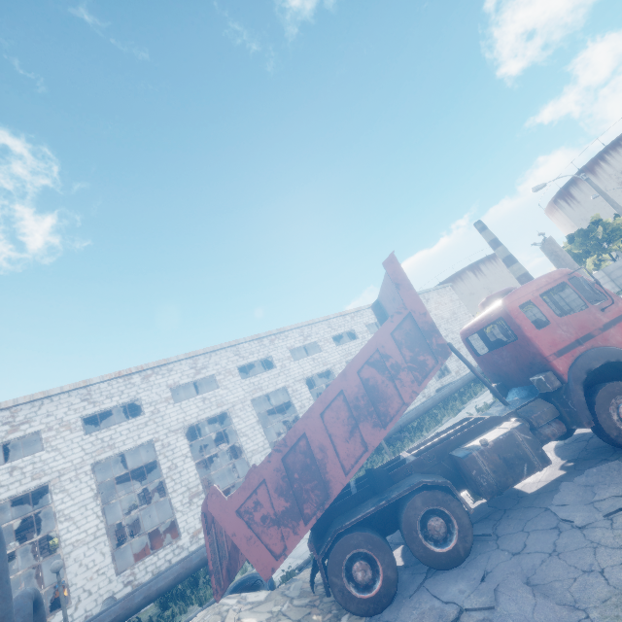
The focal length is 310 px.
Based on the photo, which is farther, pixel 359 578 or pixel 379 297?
pixel 379 297

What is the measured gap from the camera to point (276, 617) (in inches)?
241

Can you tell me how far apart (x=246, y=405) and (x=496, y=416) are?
16775mm

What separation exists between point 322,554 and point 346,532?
575mm

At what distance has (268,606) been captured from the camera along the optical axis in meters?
6.49

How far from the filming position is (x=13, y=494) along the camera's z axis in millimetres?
14000

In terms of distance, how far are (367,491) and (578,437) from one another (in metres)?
5.78

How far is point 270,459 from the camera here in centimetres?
615

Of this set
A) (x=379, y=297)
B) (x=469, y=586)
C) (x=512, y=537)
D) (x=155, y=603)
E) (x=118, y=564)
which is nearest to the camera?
(x=469, y=586)

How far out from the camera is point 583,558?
14.2 ft

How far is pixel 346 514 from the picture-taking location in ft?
20.7

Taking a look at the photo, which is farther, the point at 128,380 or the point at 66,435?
the point at 128,380

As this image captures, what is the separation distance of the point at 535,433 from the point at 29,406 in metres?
21.3

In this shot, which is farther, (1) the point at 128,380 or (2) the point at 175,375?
(2) the point at 175,375

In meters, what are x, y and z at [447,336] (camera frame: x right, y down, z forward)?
(15.33, 2.89, 34.91)

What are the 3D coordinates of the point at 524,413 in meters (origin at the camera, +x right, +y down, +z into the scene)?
(4.55, 2.19, 6.63)

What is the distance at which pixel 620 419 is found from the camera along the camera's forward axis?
598cm

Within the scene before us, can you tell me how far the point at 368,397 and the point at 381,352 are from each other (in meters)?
0.99

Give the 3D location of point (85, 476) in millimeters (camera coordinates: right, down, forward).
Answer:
(-11165, 8188, 15367)

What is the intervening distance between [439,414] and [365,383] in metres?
17.3

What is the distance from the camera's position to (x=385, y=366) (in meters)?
6.55

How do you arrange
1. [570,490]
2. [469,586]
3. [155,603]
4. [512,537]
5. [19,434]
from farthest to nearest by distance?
[19,434] > [155,603] > [570,490] > [512,537] > [469,586]

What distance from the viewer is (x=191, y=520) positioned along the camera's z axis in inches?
642
